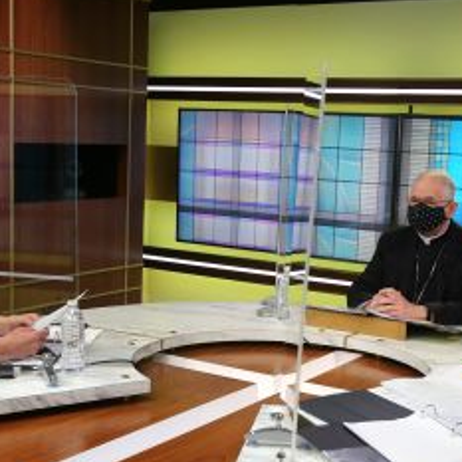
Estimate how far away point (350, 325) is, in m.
3.264
